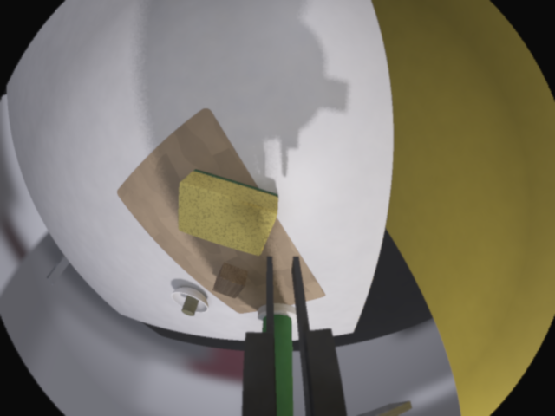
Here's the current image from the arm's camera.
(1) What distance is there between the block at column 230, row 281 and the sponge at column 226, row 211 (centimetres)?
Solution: About 13.4 cm apart.
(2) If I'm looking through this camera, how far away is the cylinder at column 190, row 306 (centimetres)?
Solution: Its depth is about 31.6 cm.
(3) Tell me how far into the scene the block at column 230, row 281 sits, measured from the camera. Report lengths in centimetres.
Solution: It's about 25.9 cm away.
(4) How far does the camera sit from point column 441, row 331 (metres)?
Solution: About 0.333 m.
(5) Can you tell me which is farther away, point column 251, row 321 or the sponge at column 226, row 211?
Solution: Point column 251, row 321 is further away.
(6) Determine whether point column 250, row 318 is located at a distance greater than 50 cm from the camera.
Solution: no
